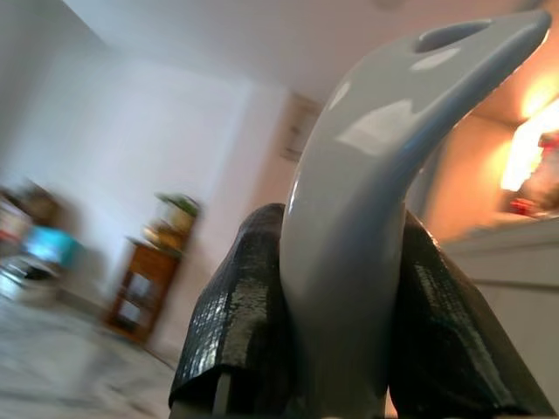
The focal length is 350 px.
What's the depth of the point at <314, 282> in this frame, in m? 0.056
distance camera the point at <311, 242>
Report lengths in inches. 2.2
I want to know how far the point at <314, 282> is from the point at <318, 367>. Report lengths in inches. 0.7
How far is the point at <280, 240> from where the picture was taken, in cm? 6.2
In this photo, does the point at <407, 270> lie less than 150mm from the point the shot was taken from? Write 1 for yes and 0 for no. 1
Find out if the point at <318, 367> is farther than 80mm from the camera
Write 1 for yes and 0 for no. 0
